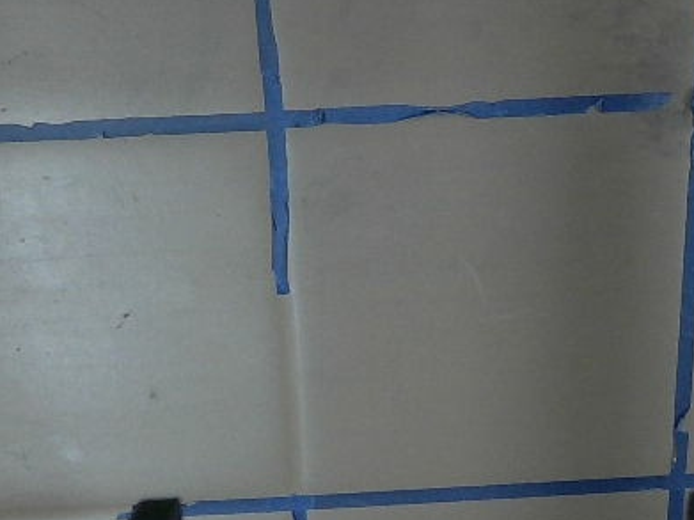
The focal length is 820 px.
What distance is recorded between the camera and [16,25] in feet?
1.42

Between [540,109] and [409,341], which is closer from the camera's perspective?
[540,109]

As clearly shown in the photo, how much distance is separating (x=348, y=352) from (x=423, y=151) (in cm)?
12.7

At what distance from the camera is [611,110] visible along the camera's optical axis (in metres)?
0.45

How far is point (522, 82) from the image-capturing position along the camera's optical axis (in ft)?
1.45

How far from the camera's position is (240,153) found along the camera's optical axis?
0.45 meters

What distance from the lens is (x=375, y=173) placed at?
0.46m

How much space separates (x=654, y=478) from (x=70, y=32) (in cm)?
43.2

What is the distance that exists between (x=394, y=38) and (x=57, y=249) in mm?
223

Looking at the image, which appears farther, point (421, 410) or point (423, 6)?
point (421, 410)

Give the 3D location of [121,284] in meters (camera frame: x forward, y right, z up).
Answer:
(0.475, -0.129, -0.014)

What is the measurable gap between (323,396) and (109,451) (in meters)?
0.13

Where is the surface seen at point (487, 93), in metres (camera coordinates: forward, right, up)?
(0.443, 0.077, 0.091)

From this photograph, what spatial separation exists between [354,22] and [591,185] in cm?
16.1

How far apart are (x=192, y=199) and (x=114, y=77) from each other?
0.255 feet

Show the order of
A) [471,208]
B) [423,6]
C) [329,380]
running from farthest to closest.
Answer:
[329,380] > [471,208] > [423,6]

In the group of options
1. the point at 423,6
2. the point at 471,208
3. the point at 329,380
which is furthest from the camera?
the point at 329,380

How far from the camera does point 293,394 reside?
1.626ft

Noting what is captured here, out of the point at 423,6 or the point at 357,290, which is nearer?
the point at 423,6

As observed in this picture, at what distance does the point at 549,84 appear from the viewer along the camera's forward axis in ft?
1.45

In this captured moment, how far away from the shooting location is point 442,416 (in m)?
0.50

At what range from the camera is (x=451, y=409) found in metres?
0.50

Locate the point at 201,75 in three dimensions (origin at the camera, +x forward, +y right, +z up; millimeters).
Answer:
(440, -78, 100)
